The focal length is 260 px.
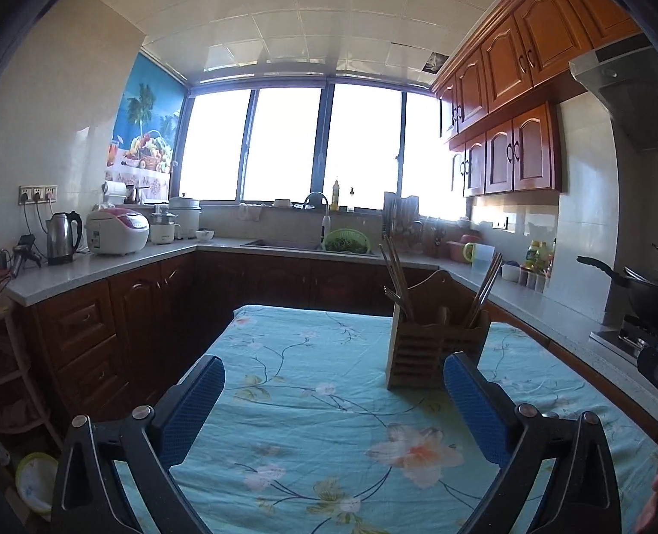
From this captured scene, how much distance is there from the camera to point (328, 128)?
2.079 meters

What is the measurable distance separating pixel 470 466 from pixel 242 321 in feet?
1.889

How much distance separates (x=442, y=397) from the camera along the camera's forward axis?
1.275 feet

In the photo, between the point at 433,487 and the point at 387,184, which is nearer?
the point at 433,487

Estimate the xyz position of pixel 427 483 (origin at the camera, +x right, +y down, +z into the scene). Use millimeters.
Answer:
(114, 250, 218)

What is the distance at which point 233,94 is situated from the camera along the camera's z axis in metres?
2.089

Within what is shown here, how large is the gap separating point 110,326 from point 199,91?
2394mm

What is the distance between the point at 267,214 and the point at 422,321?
1.936 metres

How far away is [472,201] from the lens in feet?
6.925

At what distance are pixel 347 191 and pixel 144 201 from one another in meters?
1.753

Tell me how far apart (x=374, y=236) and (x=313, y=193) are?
0.594 m

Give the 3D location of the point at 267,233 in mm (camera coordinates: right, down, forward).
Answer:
(-514, -280, 2193)

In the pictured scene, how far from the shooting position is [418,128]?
80.59 inches

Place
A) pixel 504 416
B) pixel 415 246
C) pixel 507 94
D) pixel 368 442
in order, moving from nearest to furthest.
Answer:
pixel 504 416 → pixel 368 442 → pixel 507 94 → pixel 415 246

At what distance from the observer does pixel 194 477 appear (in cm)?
19.1

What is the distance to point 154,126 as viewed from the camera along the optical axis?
1742 millimetres

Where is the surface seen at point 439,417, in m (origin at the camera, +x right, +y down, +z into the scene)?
(0.169, 0.230, 0.338)

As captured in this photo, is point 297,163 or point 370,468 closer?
point 370,468

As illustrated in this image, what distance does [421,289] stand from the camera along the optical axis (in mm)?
443

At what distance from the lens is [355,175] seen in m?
2.134

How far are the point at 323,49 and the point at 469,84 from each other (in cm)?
113.2

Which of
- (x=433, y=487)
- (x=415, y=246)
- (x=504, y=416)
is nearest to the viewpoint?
(x=504, y=416)

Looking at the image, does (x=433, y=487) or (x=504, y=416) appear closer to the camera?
(x=504, y=416)
